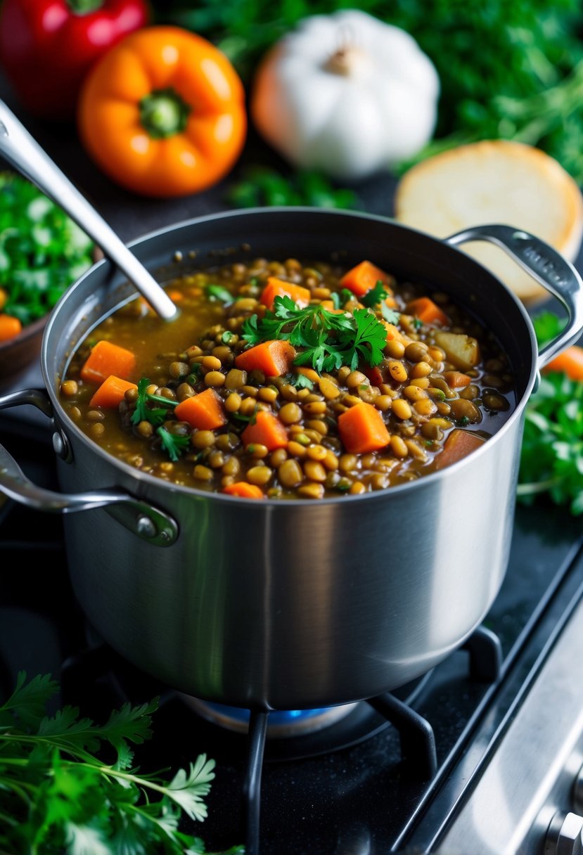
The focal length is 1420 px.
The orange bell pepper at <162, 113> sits 34.5 inches from the camera.
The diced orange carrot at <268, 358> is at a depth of 23.2 inches.
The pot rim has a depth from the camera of 20.3 inches.
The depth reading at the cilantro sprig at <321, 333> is 23.4 inches.
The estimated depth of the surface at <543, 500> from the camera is 28.7 inches.
